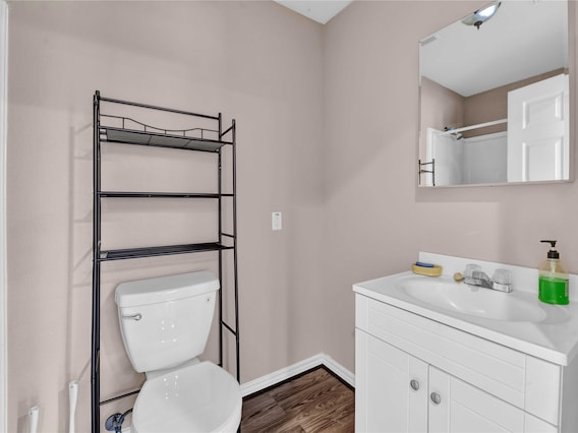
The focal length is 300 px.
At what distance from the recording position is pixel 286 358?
202cm

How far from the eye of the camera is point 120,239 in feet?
4.75

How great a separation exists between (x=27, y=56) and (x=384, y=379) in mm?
1988

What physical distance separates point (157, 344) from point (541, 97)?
1.88 meters

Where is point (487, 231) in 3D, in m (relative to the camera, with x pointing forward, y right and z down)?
(1.25, 0.85, 0.06)

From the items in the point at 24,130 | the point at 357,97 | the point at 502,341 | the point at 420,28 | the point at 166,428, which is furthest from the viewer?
the point at 357,97

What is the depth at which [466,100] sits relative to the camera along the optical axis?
1327mm

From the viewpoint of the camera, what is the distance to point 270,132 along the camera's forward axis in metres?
1.91

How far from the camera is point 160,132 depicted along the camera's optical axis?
154 centimetres

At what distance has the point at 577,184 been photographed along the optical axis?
3.35ft

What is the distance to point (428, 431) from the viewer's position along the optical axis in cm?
101

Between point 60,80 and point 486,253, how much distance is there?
201cm

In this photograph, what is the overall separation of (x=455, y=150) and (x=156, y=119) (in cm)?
148

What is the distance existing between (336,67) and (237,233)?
132 cm

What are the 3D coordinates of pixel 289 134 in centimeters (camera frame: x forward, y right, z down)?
(199, 0, -55)

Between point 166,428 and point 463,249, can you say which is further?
point 463,249

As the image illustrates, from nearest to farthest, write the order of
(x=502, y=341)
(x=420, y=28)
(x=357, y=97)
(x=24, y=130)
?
(x=502, y=341)
(x=24, y=130)
(x=420, y=28)
(x=357, y=97)

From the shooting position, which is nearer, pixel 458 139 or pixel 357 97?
pixel 458 139

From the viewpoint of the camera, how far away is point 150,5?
1.52m

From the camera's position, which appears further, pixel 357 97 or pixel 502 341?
pixel 357 97

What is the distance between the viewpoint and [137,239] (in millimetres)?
1487

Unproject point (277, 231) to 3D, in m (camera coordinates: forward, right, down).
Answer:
(1.95, -0.08, 0.10)

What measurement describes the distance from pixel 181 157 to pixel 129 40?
0.60m
